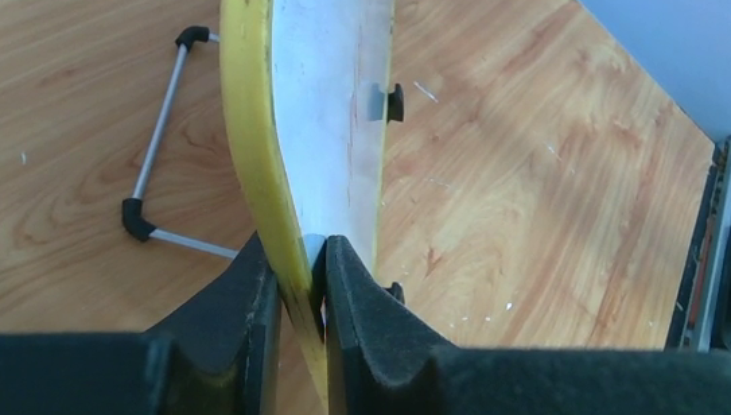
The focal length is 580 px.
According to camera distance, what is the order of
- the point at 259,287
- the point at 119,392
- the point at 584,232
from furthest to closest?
the point at 584,232 > the point at 259,287 > the point at 119,392

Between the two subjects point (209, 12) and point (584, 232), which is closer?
point (209, 12)

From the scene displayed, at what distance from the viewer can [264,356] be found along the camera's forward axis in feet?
0.285

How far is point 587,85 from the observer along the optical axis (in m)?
0.661

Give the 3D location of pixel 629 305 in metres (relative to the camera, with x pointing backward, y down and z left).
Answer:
(-0.522, 0.082, -0.222)

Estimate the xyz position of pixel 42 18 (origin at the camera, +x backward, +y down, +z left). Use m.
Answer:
(-0.321, -0.113, 0.193)

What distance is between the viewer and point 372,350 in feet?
0.247

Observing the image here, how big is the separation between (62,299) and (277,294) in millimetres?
201

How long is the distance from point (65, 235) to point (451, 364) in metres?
0.290

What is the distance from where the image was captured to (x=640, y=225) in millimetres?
589

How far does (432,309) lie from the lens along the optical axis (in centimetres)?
39.9

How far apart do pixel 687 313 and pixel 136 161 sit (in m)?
0.508

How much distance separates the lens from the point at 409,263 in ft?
1.329

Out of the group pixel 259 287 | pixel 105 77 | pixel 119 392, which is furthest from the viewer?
pixel 105 77

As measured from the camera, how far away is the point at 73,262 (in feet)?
0.911

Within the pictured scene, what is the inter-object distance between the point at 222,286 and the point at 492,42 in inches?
21.56

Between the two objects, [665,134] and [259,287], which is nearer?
[259,287]

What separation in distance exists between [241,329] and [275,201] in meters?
0.025

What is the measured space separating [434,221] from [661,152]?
0.387 m

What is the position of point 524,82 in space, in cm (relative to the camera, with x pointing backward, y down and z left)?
(-59.4, -12.6, -15.8)

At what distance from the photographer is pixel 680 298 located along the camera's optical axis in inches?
22.70

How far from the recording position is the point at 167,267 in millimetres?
305

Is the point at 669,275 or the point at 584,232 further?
the point at 669,275
